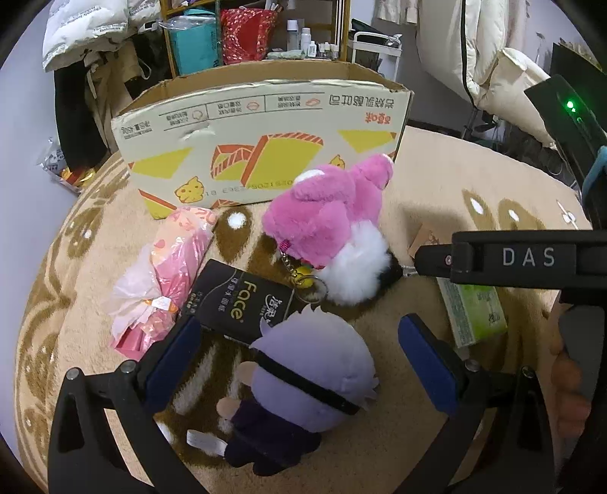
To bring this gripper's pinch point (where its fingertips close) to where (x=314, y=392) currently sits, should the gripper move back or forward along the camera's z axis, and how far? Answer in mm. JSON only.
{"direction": "back", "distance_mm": 38}

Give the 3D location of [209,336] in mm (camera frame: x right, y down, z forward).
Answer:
(-64, 62, 149)

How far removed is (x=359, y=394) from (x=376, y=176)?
0.147m

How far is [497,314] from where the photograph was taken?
131 mm

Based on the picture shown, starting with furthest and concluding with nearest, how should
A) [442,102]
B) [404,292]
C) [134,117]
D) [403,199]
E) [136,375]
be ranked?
[442,102] > [403,199] > [404,292] > [134,117] > [136,375]

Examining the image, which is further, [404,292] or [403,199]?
[403,199]

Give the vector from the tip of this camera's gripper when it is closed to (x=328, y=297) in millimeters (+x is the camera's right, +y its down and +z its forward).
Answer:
(20, 0, 31)

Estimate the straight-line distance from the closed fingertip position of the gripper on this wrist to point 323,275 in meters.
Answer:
0.033

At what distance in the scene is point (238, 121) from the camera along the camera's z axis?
147mm

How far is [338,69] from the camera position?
0.773 ft

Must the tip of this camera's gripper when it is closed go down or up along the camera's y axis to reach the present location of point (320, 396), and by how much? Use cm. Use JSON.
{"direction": "down", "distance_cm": 3.3}

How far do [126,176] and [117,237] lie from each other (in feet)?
0.476

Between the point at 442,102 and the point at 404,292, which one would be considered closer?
the point at 404,292

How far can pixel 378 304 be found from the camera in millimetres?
167

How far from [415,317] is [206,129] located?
0.177 m

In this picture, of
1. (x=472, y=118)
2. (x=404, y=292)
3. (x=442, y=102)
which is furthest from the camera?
(x=442, y=102)

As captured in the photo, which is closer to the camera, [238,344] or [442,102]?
[238,344]

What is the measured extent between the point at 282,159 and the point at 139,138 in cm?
11.8

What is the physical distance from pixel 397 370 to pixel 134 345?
180 millimetres

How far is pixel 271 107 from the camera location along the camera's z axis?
144 millimetres

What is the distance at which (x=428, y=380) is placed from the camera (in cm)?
7.1

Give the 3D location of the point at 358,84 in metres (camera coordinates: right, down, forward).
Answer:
(0.043, -0.120, 0.138)

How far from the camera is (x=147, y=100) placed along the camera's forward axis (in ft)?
0.547

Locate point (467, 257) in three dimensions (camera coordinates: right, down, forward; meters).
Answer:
(0.079, 0.005, 0.091)

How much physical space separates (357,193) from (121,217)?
9.67 inches

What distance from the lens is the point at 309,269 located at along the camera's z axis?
164mm

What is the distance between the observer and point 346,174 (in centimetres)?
14.5
